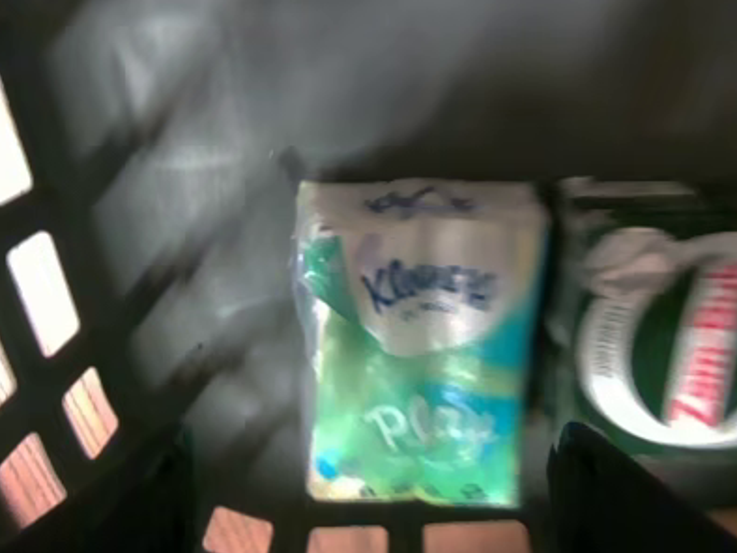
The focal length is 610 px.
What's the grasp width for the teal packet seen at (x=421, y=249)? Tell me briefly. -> It measures about 4.7 centimetres.
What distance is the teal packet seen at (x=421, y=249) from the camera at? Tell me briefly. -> 12.1 centimetres.
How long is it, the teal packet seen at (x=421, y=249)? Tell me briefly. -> Roughly 7.2 centimetres at its longest.
